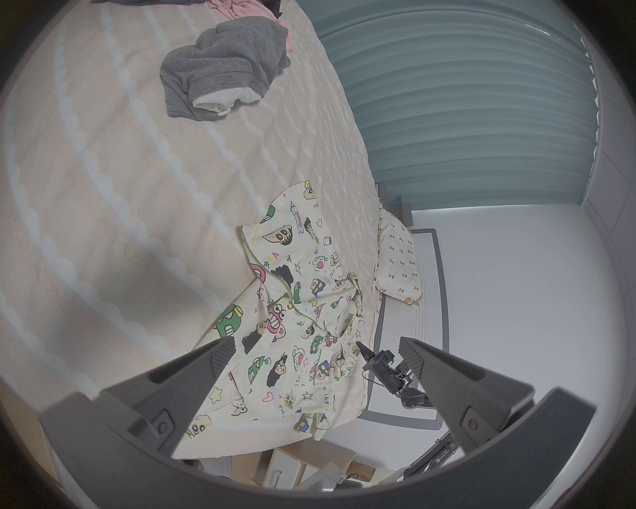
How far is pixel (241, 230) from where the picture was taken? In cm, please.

around 22.0cm

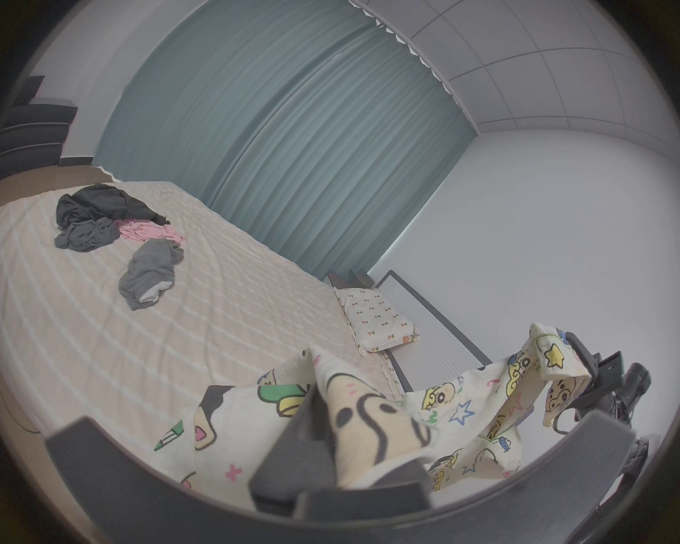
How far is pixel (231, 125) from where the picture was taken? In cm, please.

around 112.9cm

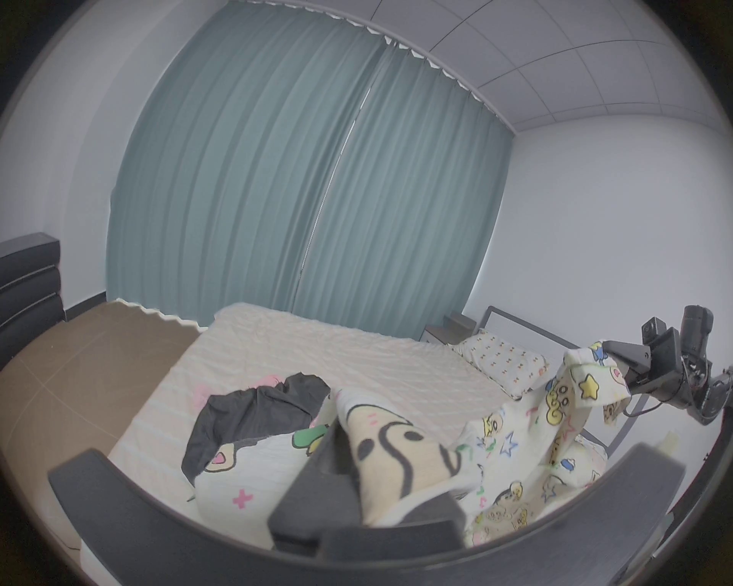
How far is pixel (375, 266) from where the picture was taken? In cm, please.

around 153.9cm

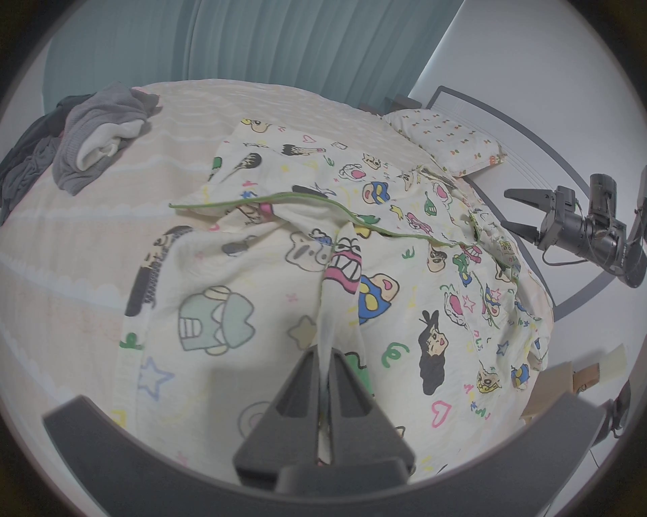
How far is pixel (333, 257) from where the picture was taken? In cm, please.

around 12.2cm

